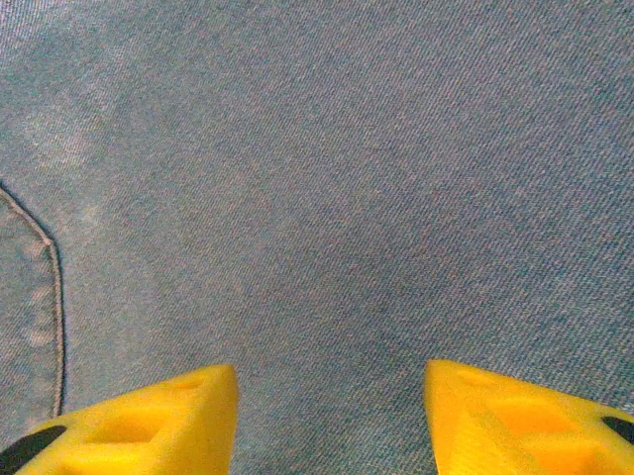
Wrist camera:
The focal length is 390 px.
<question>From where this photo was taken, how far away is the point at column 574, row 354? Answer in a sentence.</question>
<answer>The point at column 574, row 354 is at a depth of 4.3 in.</answer>
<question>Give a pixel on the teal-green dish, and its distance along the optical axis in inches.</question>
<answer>The camera can't see the teal-green dish from here.</answer>
